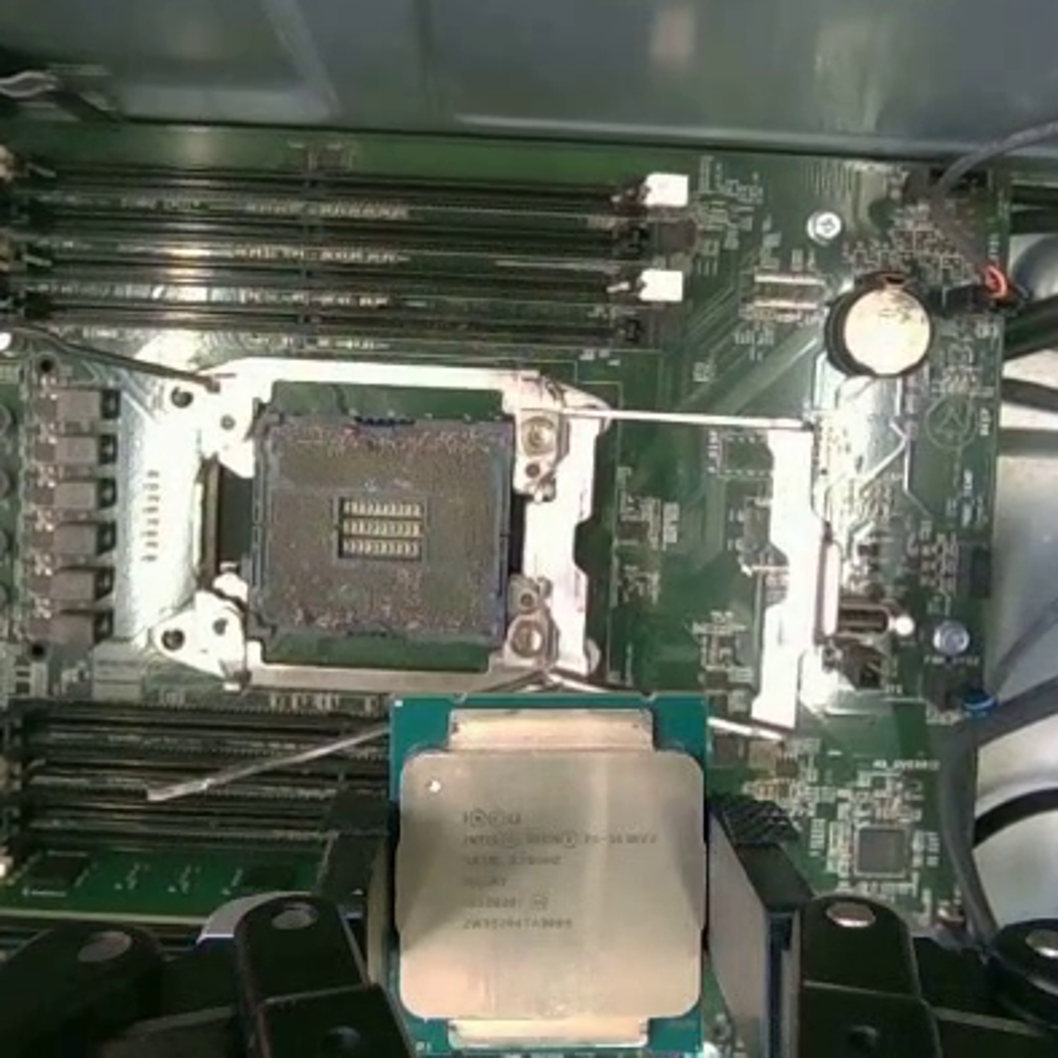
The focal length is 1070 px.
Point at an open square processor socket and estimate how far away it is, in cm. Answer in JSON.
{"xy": [377, 533], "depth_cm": 24.6}
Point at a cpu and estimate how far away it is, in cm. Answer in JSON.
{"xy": [549, 871], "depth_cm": 14.4}
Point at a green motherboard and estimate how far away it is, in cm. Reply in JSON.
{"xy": [761, 304], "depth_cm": 24.8}
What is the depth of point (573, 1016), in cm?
14.5
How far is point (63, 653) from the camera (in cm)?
24.8
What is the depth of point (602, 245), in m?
0.241
